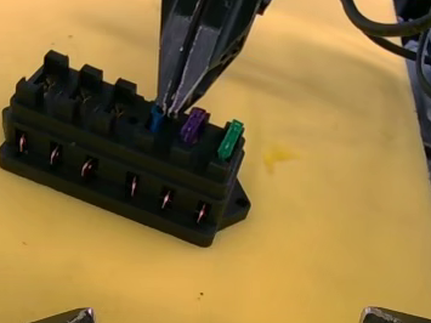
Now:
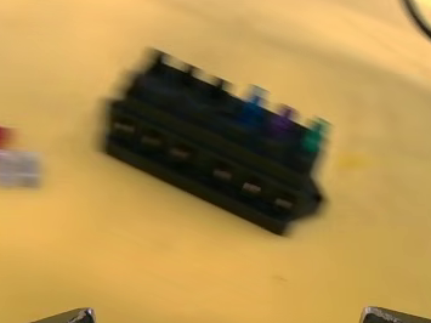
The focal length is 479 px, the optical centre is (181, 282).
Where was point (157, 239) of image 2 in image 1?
[66, 264]
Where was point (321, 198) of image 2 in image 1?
[244, 203]
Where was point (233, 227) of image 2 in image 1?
[152, 241]
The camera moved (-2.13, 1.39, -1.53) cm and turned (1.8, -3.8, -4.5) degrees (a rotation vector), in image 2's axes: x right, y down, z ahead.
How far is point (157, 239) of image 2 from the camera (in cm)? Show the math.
In image 1: (66, 264)
Lens distortion: small
Corrected for the turn = (66, 264) rotated by (-1.8, 3.8, 4.5) degrees = (100, 272)
Shift in x = 100 - 157 = -57 px
Pixels from centre = 100 - 181 = -81 px
Depth = (focal length * move right - pixels from centre * move ahead) / shift = (479 * (-2.13) - (-81) * (-1.53)) / (-57) = (-1020.27 - 123.93) / (-57) = -1144.2 / (-57) = 20.1 cm
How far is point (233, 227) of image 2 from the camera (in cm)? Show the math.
In image 1: (152, 241)
Lens distortion: small
Corrected for the turn = (152, 241) rotated by (-1.8, 3.8, 4.5) degrees = (187, 255)
Shift in x = 187 - 233 = -46 px
Pixels from centre = 187 - 181 = 6 px
Depth = (focal length * move right - pixels from centre * move ahead) / shift = (479 * (-2.13) - 6 * (-1.53)) / (-46) = (-1020.27 - (-9.18)) / (-46) = -1011.09 / (-46) = 22.0 cm
